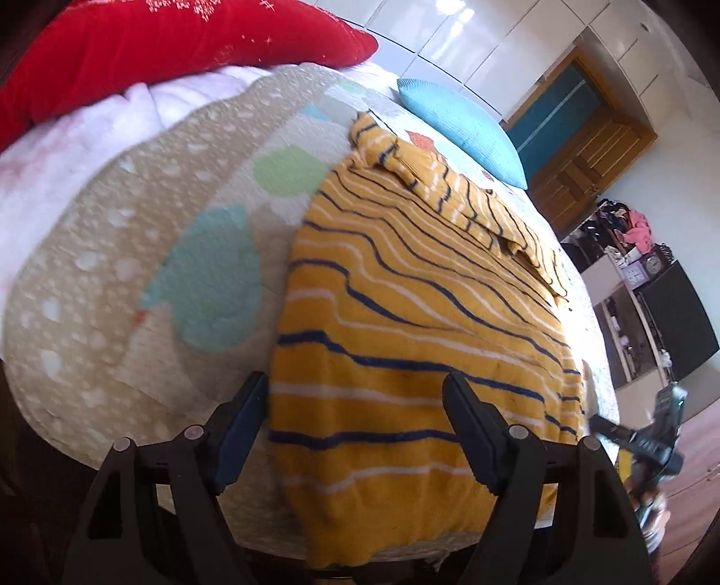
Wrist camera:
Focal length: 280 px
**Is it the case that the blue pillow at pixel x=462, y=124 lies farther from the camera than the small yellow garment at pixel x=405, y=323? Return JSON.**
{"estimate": true}

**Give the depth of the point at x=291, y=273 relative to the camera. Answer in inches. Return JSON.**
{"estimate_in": 5.5}

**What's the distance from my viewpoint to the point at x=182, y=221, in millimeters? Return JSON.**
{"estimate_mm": 134}

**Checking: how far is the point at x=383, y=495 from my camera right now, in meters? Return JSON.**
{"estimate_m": 0.106}

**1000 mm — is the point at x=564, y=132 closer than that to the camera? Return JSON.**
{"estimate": false}

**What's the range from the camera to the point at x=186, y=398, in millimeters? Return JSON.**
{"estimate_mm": 95}

